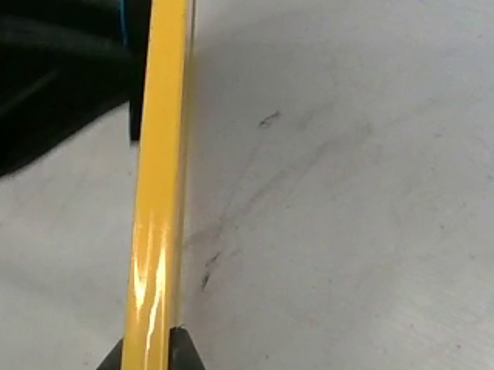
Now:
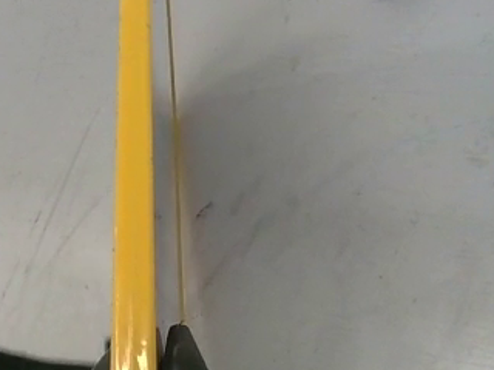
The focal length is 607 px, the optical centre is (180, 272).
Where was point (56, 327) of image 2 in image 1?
[90, 207]
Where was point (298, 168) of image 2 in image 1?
[380, 95]
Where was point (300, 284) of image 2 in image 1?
[355, 216]
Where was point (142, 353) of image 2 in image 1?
moved
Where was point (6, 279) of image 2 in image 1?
hidden
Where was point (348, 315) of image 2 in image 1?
[399, 257]
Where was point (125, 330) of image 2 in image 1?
moved
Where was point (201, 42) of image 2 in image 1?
out of view
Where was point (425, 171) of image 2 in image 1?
out of view
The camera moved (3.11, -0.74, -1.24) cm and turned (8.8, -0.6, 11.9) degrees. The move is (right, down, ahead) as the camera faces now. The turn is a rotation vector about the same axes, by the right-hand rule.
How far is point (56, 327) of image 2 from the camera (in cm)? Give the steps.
In image 1: (90, 207)
Lens distortion: small
Without the rotation = (90, 207) rotated by (-8.8, 0.6, -11.9) degrees = (95, 319)
Disparity in x = 95 − 56 = 39 px
Pixels from centre = 95 − 180 = -85 px
Depth = (focal length × move right − pixels from centre × move ahead) / disparity = (607 × 3.11 − (-85) × (-1.24)) / 39 = (1887.77 − 105.4) / 39 = 1782.37 / 39 = 45.7 cm
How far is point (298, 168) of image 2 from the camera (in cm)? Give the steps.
In image 1: (380, 95)
Lens distortion: small
Without the rotation = (380, 95) rotated by (-8.8, 0.6, -11.9) degrees = (350, 155)
Disparity in x = 350 − 298 = 52 px
Pixels from centre = 350 − 180 = 170 px
Depth = (focal length × move right − pixels from centre × move ahead) / disparity = (607 × 3.11 − 170 × (-1.24)) / 52 = (1887.77 − (-210.8)) / 52 = 2098.57 / 52 = 40.4 cm
